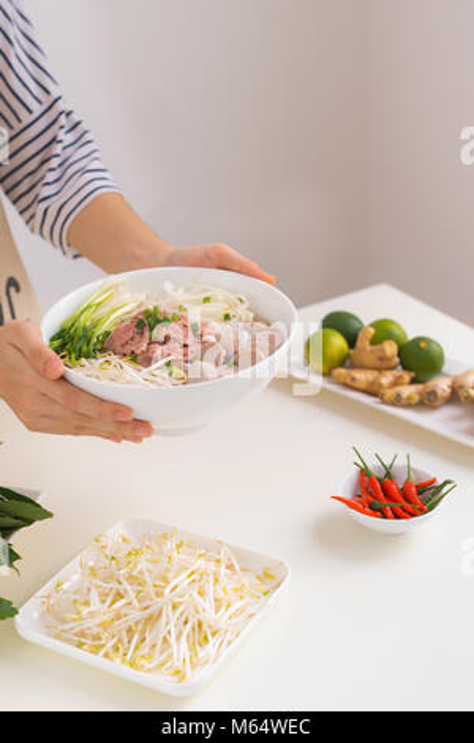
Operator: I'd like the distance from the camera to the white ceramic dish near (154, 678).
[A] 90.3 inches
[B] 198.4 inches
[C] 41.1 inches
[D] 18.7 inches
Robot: [C] 41.1 inches
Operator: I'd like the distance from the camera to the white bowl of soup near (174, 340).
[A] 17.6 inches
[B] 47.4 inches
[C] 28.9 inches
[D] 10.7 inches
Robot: [B] 47.4 inches
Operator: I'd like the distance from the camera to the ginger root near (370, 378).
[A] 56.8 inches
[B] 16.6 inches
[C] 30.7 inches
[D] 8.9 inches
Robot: [A] 56.8 inches
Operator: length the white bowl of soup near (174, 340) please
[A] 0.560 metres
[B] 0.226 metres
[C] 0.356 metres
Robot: [B] 0.226 metres
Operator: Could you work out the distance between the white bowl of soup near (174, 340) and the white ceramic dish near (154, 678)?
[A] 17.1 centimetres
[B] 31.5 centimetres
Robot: [B] 31.5 centimetres
